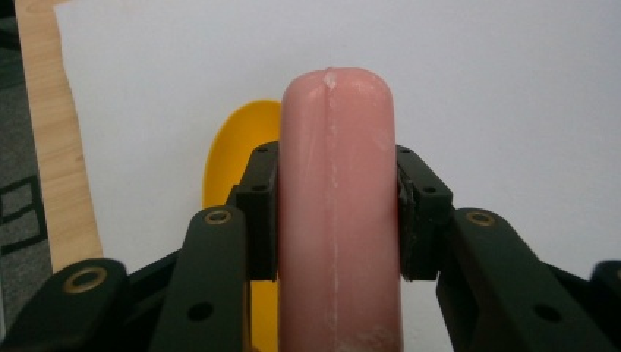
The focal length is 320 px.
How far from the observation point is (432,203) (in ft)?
0.238

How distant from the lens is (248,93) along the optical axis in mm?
230

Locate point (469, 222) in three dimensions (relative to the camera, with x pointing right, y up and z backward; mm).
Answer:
(36, -10, -71)

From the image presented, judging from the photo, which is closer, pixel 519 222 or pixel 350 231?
pixel 350 231

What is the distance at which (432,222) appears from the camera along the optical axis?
0.243 ft

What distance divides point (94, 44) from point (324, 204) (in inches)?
10.39

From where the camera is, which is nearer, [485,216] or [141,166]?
[485,216]

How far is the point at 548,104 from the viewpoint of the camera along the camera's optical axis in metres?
0.230

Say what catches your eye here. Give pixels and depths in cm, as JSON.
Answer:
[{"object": "smooth pink rounded sausage-shaped cylinder", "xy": [337, 213], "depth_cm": 7.0}]

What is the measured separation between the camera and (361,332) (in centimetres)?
6.7

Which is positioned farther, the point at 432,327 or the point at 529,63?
the point at 529,63

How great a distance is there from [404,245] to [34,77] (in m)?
0.312

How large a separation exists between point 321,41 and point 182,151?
0.437 feet

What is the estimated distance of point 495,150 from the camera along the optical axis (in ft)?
0.713

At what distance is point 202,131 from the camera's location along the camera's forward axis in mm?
220

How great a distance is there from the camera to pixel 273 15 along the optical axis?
0.833 feet

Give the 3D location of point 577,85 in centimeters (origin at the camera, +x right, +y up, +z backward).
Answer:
(20.0, 6.8, -23.6)

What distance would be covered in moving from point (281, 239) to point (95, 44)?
0.256 m
